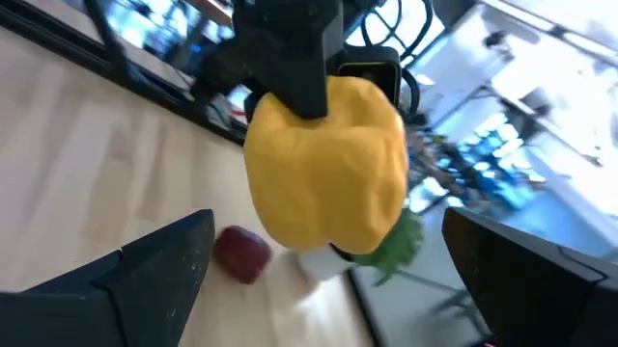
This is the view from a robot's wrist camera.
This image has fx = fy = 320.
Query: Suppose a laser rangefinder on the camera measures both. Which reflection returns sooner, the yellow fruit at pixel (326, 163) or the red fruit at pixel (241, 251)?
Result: the yellow fruit
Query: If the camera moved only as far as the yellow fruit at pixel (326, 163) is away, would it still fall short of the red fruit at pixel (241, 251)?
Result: yes
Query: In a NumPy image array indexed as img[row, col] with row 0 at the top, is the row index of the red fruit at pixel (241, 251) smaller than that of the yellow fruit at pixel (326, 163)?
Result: no
